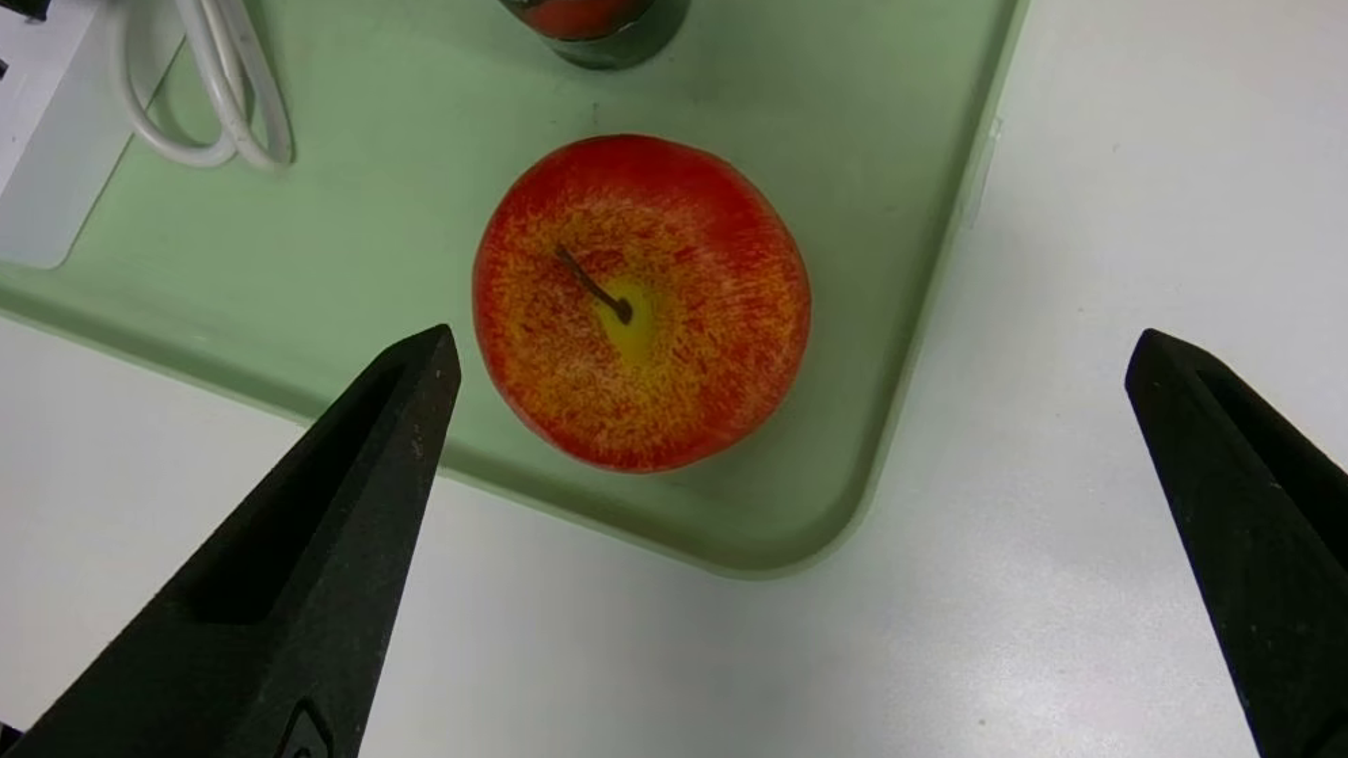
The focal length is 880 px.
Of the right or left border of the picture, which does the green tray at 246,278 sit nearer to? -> Left
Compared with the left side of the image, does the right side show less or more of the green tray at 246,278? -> Less
